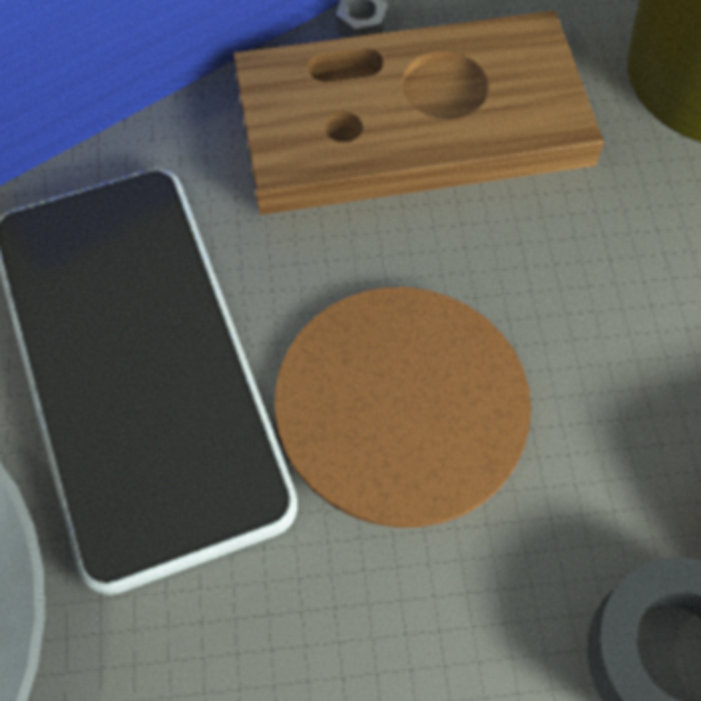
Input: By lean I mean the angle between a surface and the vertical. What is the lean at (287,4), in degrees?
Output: about 0 deg
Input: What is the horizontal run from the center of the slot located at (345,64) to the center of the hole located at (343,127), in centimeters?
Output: about 3.1 centimeters
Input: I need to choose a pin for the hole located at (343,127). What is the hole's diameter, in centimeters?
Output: about 1.5 centimeters
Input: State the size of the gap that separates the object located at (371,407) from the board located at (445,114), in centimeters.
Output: about 4.2 centimeters
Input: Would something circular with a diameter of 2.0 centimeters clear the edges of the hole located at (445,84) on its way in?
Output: yes
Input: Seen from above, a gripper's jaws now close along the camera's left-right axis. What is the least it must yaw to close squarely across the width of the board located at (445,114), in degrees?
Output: about 78 deg
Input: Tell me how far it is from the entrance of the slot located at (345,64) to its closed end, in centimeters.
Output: about 1.2 centimeters
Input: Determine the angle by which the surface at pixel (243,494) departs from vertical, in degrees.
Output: about 90 deg
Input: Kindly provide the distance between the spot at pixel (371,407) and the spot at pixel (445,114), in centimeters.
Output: about 12.6 centimeters
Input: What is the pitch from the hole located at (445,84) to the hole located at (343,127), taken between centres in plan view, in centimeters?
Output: about 4.5 centimeters
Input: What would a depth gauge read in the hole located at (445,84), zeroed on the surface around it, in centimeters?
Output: about 0.6 centimeters
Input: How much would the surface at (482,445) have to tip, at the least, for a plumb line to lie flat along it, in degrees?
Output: about 90 deg
